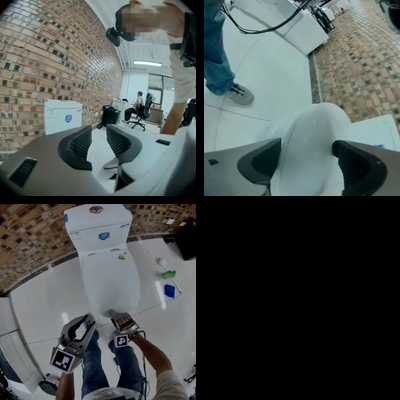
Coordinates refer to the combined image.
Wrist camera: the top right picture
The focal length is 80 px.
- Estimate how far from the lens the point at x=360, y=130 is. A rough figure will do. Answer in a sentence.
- From where the picture was taken, the point at x=360, y=130 is about 15 inches away.
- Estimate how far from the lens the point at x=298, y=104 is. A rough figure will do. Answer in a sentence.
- From where the picture was taken, the point at x=298, y=104 is about 32 inches away.
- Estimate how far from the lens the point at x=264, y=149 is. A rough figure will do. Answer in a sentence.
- From where the picture was taken, the point at x=264, y=149 is about 2 inches away.
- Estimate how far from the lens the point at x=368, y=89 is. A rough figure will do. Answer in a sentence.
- From where the picture was taken, the point at x=368, y=89 is about 22 inches away.
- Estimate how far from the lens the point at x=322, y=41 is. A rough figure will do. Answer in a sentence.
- From where the picture was taken, the point at x=322, y=41 is about 44 inches away.
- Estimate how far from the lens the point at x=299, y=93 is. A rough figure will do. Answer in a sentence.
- From where the picture was taken, the point at x=299, y=93 is about 35 inches away.
